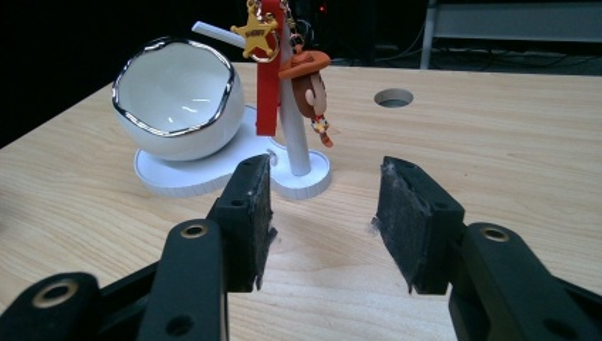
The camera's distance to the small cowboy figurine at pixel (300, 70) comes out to 0.20 m.
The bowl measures 0.13 m across.
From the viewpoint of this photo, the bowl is 0.37 m away.
